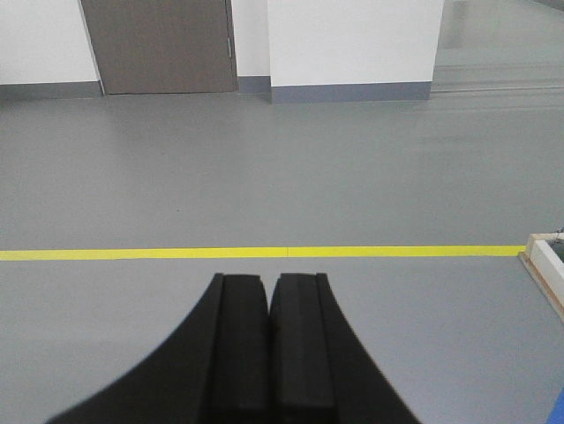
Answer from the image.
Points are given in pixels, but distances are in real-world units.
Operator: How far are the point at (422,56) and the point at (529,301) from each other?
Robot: Measured in 3D, the distance from the point at (422,56) to the point at (529,301) is 1.65 metres.
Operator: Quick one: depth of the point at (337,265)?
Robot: The depth at the point at (337,265) is 1.42 metres.
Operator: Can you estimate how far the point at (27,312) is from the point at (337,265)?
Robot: From the point at (337,265) to the point at (27,312) it is 0.95 metres.
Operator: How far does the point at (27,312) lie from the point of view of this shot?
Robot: The distance between the camera and the point at (27,312) comes out to 1.30 metres.
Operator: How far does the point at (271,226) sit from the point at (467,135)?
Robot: The vector from the point at (467,135) to the point at (271,226) has a length of 1.18 metres.
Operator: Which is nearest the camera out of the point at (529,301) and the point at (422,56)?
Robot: Between the point at (422,56) and the point at (529,301), the nearer to the camera turns out to be the point at (529,301).
